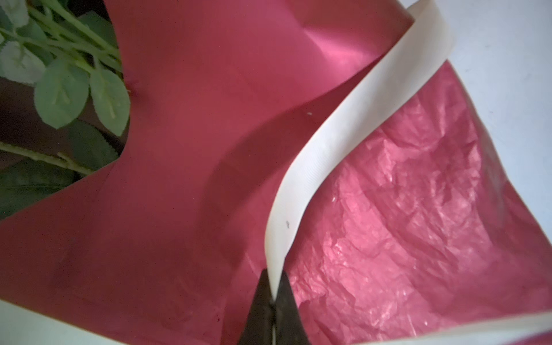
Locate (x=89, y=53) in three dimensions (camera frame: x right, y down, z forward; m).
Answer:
(-0.104, -0.062, 0.108)

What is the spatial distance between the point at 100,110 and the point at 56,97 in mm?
27

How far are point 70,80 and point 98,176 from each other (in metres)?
0.051

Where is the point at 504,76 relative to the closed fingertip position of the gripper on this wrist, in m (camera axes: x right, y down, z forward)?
(0.172, -0.118, 0.049)

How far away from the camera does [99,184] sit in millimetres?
117

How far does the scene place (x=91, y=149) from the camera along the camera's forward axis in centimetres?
12.8

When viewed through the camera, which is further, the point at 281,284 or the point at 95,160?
the point at 95,160

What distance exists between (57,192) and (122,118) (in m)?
0.060

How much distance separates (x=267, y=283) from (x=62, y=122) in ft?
0.469

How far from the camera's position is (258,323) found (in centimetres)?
6.3

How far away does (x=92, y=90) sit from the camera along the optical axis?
10.6 centimetres

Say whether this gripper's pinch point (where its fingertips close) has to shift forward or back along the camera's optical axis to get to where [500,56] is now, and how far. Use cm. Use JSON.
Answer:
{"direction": "forward", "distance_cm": 4.9}

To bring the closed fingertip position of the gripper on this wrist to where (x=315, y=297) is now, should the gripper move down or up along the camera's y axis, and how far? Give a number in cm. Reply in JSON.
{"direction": "down", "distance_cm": 2.3}

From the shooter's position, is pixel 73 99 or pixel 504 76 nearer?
pixel 73 99

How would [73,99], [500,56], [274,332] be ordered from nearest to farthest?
[274,332] < [73,99] < [500,56]

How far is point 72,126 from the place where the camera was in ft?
0.418

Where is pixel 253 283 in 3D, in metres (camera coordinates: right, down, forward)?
(-0.014, 0.068, 0.126)

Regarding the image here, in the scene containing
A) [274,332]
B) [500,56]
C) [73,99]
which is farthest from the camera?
[500,56]

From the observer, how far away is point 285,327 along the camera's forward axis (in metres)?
0.062

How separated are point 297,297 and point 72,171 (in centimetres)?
16.7

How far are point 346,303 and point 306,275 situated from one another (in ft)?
0.094

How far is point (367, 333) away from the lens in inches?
4.69

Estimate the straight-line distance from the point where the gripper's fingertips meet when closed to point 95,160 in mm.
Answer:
136

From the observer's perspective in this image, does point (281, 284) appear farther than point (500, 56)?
No

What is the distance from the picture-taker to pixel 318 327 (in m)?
0.122

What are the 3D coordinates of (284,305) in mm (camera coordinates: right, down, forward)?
(3, 45, 70)

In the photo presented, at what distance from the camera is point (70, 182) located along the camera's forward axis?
128 mm
